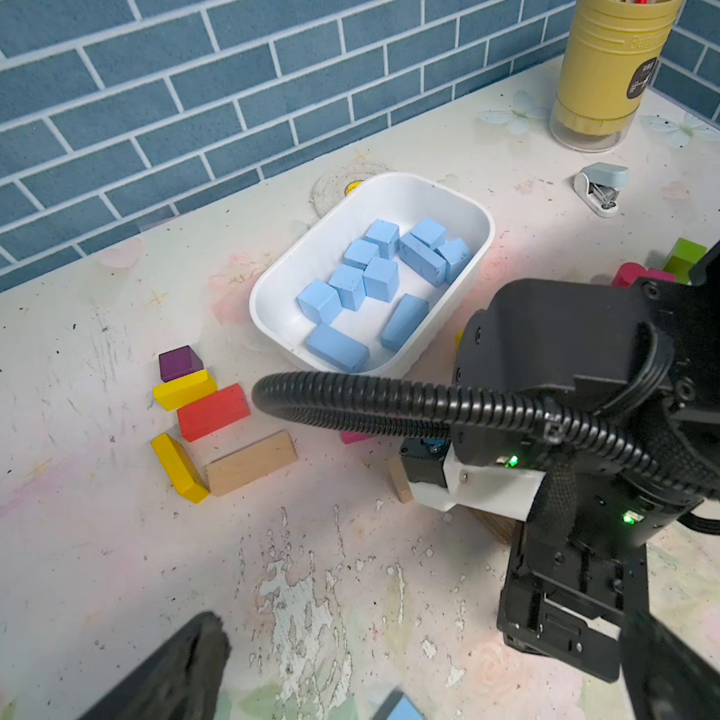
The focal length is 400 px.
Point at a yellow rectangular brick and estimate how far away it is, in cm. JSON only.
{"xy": [182, 391], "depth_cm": 38.1}
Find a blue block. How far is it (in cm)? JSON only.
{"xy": [330, 343], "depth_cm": 40.0}
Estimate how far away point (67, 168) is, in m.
0.44
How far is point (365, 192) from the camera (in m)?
0.44
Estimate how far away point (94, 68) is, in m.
0.40
